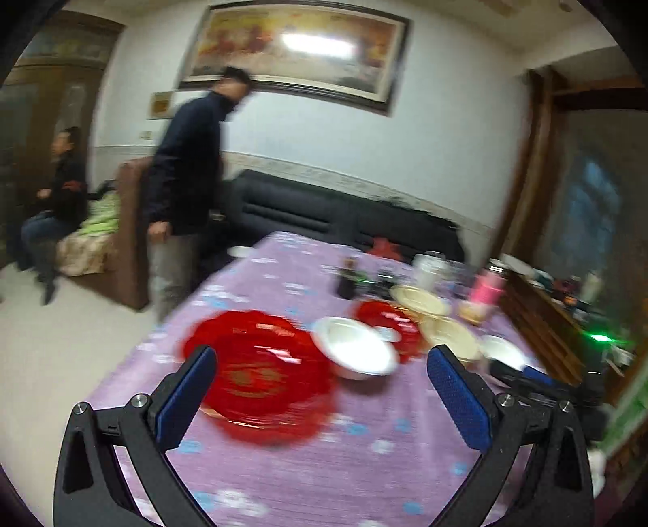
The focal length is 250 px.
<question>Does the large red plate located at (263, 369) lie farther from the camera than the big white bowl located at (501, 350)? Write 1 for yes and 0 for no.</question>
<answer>0</answer>
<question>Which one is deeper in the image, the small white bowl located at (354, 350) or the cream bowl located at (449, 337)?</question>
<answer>cream bowl</answer>
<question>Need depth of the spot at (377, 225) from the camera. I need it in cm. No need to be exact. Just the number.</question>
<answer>166</answer>
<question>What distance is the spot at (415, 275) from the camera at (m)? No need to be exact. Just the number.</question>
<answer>0.72</answer>
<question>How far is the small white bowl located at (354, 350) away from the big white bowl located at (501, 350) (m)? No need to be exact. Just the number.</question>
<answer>0.39</answer>
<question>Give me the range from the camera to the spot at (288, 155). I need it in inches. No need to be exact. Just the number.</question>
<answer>69</answer>
